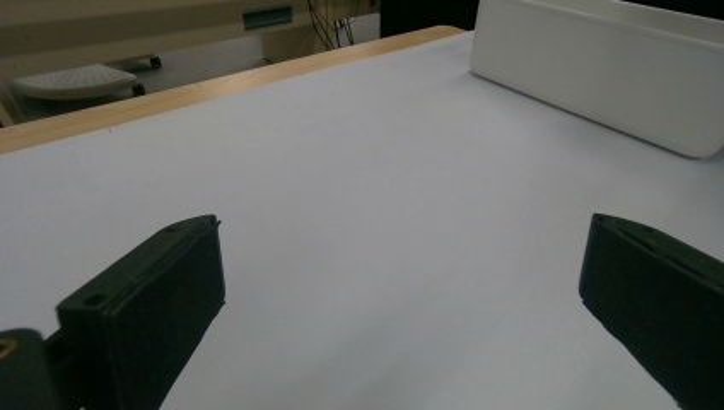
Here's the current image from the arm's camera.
(1) Quick one: depth of the bin near (598, 72)? Reply in plain English.
Solution: Along the camera's viewing axis, the bin near (598, 72) is 0.356 meters out.
(2) Report the point-to-point distance between the surface at (274, 289) and the surface at (255, 323). Reply in plain English.
Solution: The distance separating the surface at (274, 289) and the surface at (255, 323) is roughly 0.023 meters.
(3) What is the Euclidean distance between the bin near (598, 72) and the surface at (120, 255)? Reply in plain English.
Solution: The real-world distance between the bin near (598, 72) and the surface at (120, 255) is approximately 0.428 meters.
